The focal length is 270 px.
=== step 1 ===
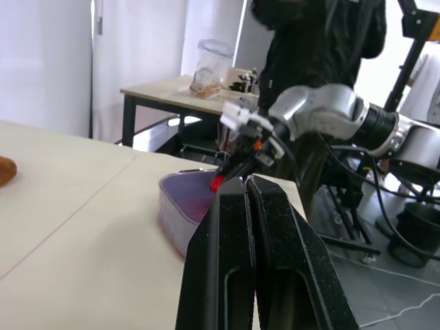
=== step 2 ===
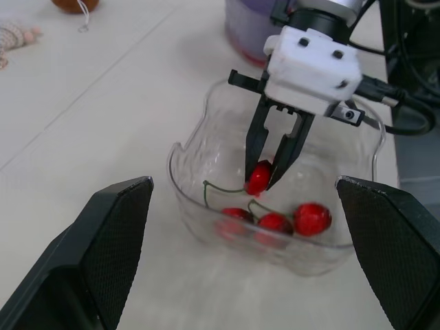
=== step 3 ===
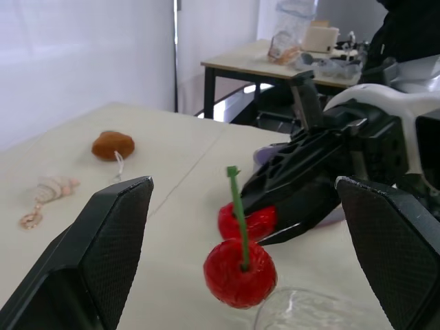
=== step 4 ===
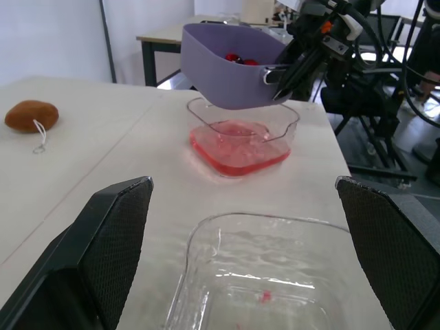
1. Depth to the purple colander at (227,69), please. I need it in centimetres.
31.0 centimeters
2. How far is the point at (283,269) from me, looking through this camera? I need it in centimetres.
27.7 centimeters
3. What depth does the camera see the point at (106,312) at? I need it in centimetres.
6.3 centimeters
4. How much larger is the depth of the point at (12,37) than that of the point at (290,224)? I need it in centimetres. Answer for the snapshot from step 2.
17.7 centimeters
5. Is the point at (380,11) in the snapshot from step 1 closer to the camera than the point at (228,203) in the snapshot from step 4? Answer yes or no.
no
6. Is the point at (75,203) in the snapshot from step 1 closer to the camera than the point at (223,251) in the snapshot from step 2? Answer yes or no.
no
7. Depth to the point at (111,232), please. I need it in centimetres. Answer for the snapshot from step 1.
39.9 centimeters
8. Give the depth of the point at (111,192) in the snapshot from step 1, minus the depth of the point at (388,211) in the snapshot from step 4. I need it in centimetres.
41.9 centimeters
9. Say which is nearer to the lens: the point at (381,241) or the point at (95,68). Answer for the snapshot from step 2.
the point at (381,241)
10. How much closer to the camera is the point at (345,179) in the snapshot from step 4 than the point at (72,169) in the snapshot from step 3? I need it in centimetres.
41.5 centimeters
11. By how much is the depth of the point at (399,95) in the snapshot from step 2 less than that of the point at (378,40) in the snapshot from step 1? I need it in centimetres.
70.7 centimeters
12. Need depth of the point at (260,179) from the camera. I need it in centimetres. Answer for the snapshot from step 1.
8.6 centimeters
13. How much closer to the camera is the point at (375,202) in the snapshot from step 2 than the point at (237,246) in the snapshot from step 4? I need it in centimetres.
22.2 centimeters
